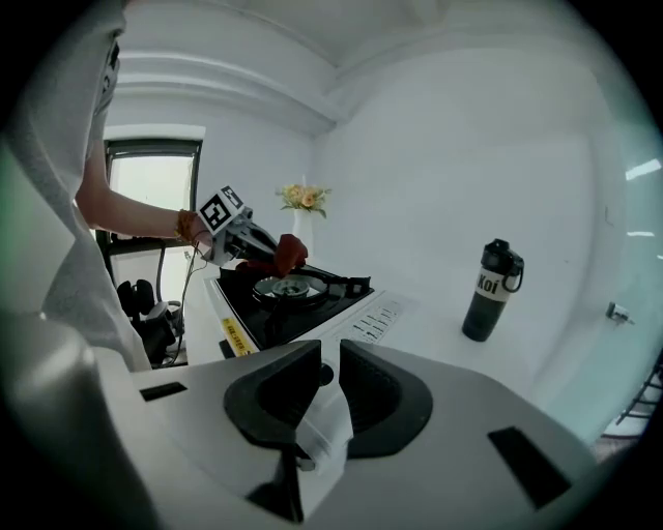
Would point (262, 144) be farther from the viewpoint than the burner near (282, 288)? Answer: Yep
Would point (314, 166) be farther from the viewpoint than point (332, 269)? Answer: Yep
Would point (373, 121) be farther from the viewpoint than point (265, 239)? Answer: Yep
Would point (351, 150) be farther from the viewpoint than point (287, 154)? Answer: Nope
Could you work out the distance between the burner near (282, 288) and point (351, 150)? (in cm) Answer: 130.4
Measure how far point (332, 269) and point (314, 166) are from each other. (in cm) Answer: 128.9
